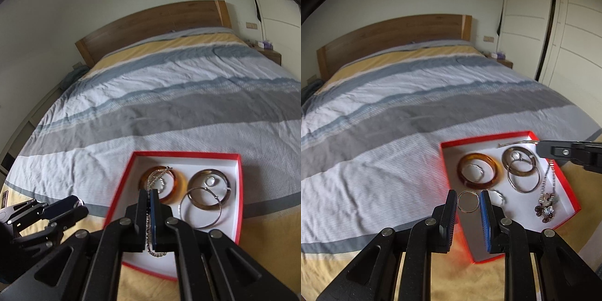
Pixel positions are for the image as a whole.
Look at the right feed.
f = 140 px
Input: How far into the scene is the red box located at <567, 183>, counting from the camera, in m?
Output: 0.189 m
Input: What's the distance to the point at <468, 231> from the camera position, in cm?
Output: 18.2 cm
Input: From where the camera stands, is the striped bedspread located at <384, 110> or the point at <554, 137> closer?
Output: the point at <554, 137>
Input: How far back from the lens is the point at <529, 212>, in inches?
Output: 7.7 in
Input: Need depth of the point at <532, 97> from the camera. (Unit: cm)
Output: 48.1 cm
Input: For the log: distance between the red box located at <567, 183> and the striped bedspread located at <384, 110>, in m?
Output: 0.498 m
